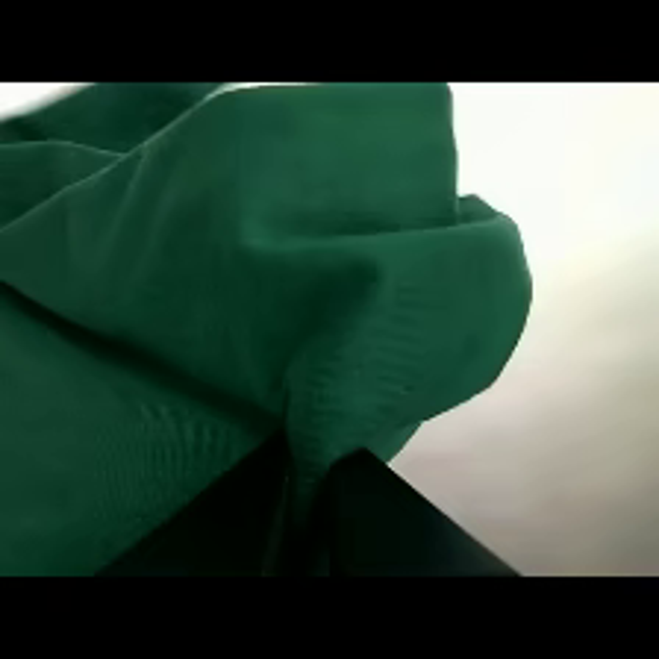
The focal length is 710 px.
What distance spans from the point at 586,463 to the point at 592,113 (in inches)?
6.24

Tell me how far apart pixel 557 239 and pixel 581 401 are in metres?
0.074

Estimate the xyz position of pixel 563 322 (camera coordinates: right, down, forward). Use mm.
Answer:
(115, -8, 318)

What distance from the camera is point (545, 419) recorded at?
31.8cm

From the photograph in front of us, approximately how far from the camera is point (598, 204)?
0.318 meters

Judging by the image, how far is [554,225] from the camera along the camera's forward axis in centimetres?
32.1

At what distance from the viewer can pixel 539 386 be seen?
0.319 m

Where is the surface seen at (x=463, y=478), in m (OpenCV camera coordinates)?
(0.071, 0.063, 0.324)

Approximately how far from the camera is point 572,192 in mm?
320

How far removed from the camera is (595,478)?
1.033 feet

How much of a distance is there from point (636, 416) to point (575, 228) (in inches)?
3.48

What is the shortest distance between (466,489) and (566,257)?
11.5cm

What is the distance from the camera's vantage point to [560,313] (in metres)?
0.319

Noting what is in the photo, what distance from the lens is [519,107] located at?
326 mm

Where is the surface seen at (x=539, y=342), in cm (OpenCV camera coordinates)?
(10.5, 0.1, 31.9)

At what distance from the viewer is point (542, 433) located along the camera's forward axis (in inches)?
12.53

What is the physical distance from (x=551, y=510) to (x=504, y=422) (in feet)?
0.146

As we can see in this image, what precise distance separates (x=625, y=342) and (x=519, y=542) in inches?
4.00
